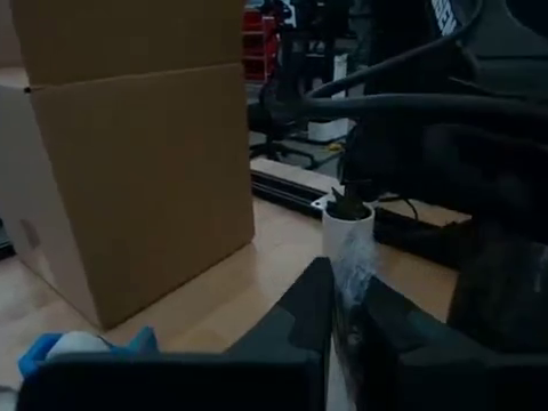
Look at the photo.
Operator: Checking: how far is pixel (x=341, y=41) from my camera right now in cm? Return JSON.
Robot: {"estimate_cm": 306.1}
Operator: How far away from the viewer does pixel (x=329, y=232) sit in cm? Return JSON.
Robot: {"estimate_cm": 52.9}
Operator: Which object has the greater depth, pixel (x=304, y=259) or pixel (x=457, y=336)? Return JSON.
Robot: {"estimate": "pixel (x=304, y=259)"}
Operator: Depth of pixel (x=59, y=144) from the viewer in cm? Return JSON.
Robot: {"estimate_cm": 34.0}
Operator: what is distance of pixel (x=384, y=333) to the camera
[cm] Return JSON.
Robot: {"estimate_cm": 6.2}
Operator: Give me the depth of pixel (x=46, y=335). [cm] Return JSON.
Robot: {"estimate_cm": 36.3}
